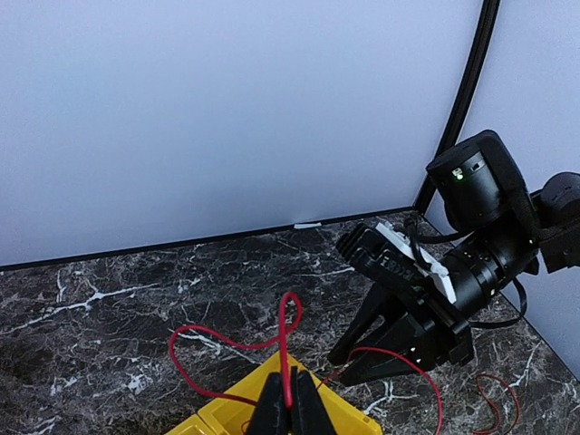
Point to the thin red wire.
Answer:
[285, 331]

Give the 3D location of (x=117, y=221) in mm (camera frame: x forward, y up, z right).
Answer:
(492, -5, -289)

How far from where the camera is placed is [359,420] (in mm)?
264

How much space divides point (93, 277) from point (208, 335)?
22.1 cm

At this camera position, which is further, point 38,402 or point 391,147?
point 391,147

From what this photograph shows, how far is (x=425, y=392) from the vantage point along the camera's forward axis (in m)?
0.367

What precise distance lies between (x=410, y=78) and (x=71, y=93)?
61.9cm

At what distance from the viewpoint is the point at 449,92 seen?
0.640 meters

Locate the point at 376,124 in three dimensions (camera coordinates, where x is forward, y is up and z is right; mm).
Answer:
(608, 195, 195)

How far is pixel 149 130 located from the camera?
0.431 metres

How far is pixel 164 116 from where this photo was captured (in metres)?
0.428

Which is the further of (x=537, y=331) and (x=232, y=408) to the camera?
(x=537, y=331)

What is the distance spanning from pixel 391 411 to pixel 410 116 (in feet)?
1.916

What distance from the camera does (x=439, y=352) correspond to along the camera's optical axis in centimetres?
20.4

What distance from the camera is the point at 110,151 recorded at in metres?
0.419

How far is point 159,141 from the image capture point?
0.448 metres

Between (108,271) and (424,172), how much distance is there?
77.6cm

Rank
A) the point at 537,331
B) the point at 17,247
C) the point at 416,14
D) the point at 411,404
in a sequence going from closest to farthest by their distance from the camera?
the point at 411,404, the point at 17,247, the point at 416,14, the point at 537,331
